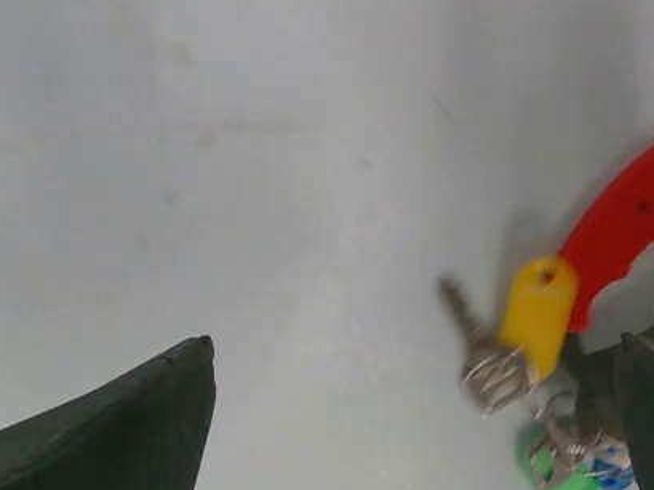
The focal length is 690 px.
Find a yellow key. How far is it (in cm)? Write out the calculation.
Pixel: (544, 282)
Opposite edges: (526, 356), (552, 256)
Size in the image = √((552 − 526)² + (356 − 256)²) = 103 px
Real size ≈ 3.7 cm
Distance from the camera = focal length × real size ÷ size in the image = 690 × 3.7 ÷ 103 = 24.8 cm
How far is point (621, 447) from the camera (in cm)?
26.8
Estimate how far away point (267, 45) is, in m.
0.20
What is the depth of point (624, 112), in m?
0.26
